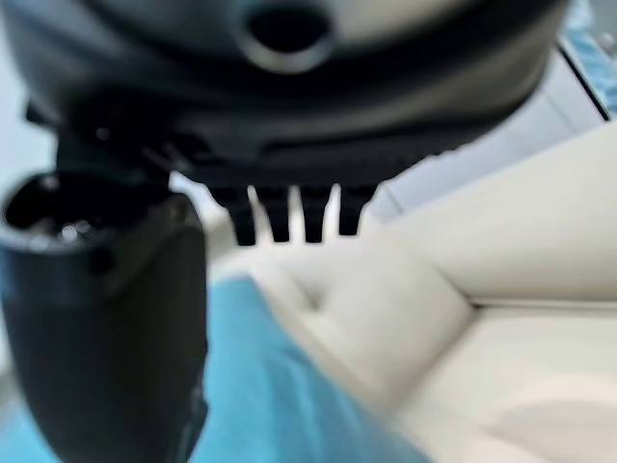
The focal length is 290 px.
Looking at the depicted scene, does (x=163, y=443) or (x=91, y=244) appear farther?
(x=163, y=443)

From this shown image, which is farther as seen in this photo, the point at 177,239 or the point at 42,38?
the point at 177,239

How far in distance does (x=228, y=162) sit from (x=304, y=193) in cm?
3.5

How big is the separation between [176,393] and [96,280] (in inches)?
1.45

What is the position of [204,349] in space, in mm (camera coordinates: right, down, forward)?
(-28, 30, 80)

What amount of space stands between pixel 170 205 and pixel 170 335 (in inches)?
1.16

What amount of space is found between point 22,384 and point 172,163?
0.051m

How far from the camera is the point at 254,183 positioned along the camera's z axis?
2.84 inches

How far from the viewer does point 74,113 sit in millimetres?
50

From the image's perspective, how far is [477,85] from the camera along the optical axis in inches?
2.03

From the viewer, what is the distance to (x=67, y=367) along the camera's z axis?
54mm

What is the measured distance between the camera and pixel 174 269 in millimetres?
65

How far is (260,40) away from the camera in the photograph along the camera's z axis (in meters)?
0.042

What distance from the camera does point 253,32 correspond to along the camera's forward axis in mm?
41

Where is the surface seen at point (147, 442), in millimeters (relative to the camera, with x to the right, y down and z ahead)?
(-36, 45, 66)

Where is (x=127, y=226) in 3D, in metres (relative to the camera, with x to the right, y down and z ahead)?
(-0.033, -0.003, 0.053)

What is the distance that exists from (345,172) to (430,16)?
33 mm

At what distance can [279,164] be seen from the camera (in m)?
0.064

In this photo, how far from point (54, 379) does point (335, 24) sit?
7.8 centimetres

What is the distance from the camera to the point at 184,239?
68mm

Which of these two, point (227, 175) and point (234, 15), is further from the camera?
point (227, 175)
